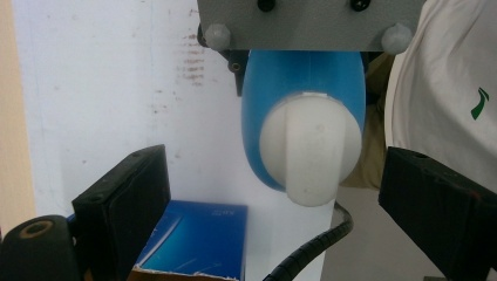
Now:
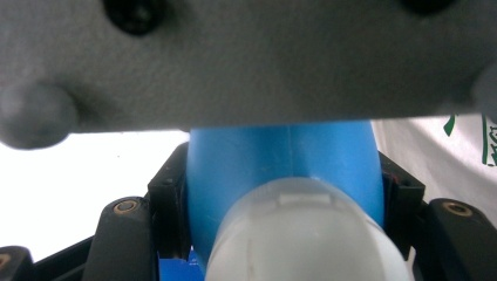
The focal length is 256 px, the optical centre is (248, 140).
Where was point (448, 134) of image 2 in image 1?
[474, 117]
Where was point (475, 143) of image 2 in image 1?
out of view
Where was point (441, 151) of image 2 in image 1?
[464, 136]
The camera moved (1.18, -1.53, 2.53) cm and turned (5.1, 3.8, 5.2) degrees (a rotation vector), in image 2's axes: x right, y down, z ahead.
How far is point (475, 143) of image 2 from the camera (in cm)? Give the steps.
In image 1: out of view, so can't triangulate
Depth ≈ 33.4 cm
